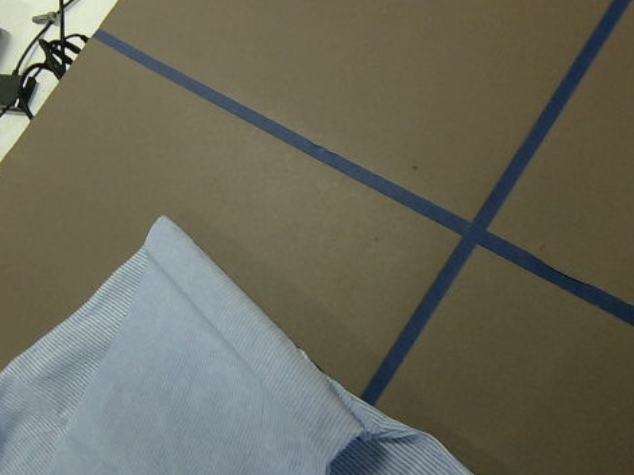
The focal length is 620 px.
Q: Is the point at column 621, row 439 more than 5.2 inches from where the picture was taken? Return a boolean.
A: True
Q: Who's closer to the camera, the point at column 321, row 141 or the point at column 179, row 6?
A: The point at column 321, row 141.
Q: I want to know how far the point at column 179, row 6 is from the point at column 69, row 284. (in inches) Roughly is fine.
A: About 10 inches.
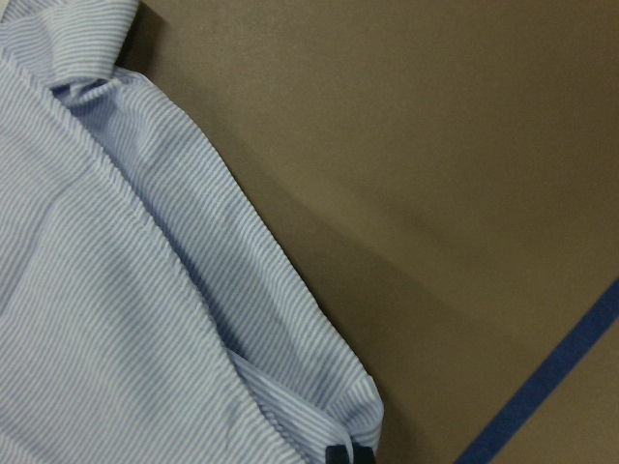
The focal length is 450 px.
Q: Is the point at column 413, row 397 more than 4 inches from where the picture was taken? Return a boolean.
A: True
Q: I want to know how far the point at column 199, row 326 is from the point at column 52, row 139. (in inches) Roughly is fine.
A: About 4 inches.
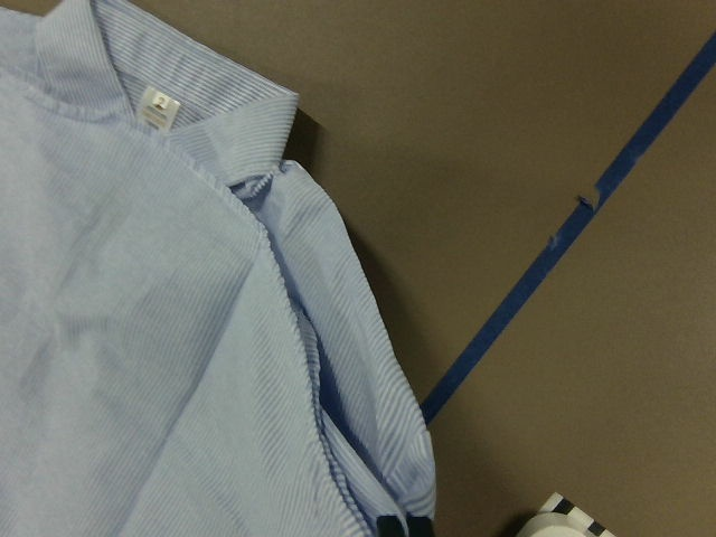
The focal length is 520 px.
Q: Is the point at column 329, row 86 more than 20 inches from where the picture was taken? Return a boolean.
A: False
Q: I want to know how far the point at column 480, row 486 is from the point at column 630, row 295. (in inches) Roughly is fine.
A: About 5 inches.
